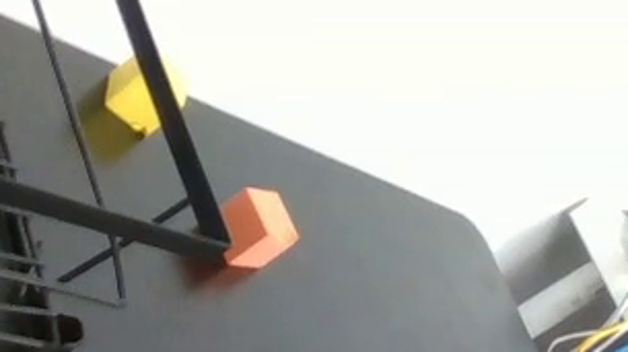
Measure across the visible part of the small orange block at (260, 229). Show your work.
Real size ≈ 5.1 cm
Edges: (258, 187), (262, 265)
Size in the image = √((262 - 258)² + (265 - 187)²) = 78 px
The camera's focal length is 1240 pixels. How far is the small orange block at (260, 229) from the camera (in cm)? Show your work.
Distance = focal length · real size / size in the image = 1240 · 5.1 / 78 = 81.1 cm
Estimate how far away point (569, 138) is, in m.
1.112
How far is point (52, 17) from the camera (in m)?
0.797
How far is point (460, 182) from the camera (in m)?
1.109
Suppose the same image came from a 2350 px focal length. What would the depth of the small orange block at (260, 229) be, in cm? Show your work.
Distance = focal length · real size / size in the image = 2350 · 5.1 / 78 = 153.7 cm
